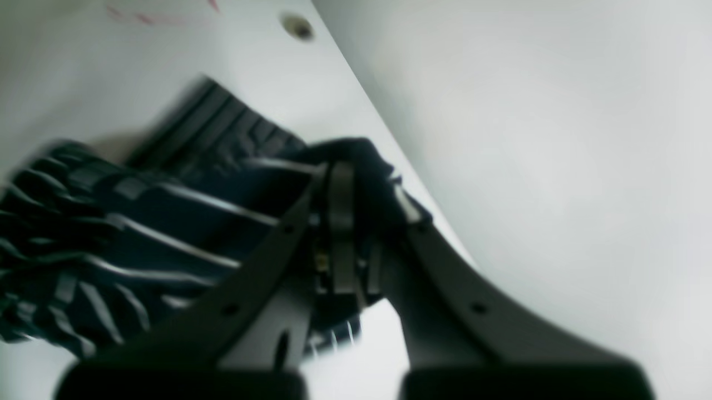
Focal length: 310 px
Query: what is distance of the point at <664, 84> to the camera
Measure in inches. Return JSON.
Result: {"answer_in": 14.9}
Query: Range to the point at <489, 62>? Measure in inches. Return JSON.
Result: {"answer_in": 20.1}
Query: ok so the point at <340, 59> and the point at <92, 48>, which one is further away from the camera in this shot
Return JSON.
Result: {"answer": "point at <340, 59>"}
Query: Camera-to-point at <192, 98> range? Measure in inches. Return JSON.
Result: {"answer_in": 16.2}
